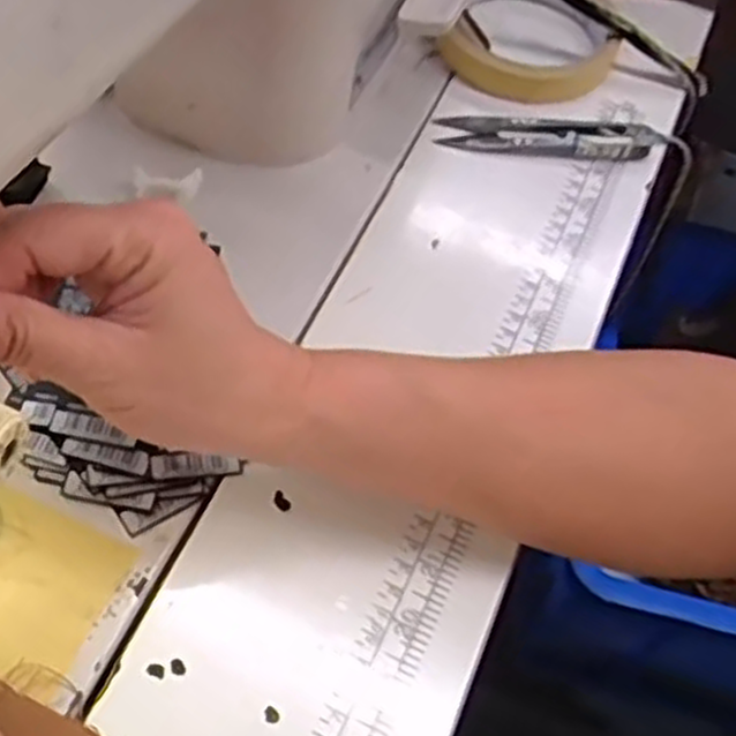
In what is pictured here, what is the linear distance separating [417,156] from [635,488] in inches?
8.24

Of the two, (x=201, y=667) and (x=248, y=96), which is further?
(x=248, y=96)

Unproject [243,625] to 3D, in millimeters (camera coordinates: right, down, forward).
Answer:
(-43, 90, 312)

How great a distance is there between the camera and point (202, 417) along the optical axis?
0.275m

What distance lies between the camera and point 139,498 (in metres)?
0.328

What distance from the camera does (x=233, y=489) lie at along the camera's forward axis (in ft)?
1.107

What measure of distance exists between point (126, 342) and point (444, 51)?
295 millimetres

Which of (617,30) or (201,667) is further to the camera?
(617,30)

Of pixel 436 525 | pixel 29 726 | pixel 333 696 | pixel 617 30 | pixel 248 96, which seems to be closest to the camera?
pixel 29 726

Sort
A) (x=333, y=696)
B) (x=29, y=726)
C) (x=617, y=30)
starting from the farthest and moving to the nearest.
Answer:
(x=617, y=30) > (x=333, y=696) > (x=29, y=726)

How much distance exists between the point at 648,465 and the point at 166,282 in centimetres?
16.5

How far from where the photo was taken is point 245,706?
0.295 metres

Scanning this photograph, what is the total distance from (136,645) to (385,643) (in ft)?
0.283

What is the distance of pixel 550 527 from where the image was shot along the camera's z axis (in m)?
0.317

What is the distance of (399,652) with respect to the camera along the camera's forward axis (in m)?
0.315

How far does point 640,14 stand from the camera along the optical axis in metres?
0.544

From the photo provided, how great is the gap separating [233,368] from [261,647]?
4.03 inches

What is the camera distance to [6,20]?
0.184 m

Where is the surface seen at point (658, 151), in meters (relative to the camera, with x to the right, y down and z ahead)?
(0.138, -0.104, 0.477)

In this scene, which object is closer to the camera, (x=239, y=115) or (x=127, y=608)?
(x=127, y=608)

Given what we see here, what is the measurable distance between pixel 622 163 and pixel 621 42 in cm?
7.3

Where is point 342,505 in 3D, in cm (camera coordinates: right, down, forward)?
(-1.0, 5.2, 34.1)

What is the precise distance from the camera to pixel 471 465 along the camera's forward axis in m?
0.303
